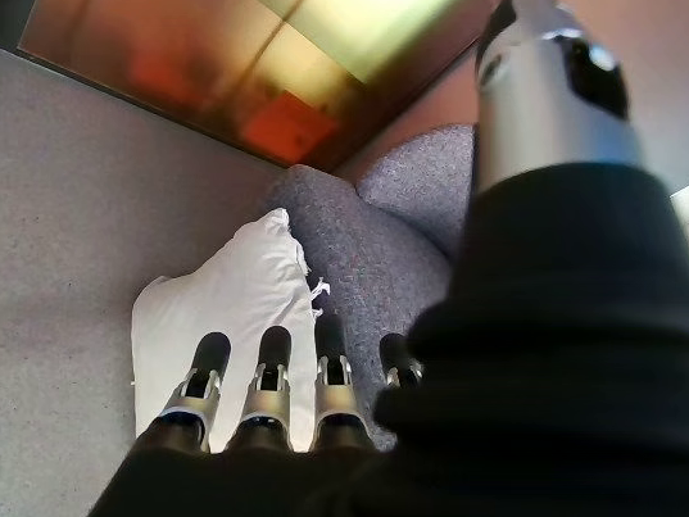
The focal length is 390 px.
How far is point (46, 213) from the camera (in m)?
0.762
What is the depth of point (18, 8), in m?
0.863
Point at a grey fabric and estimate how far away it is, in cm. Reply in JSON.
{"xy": [417, 182], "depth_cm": 89.7}
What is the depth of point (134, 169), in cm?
98.2
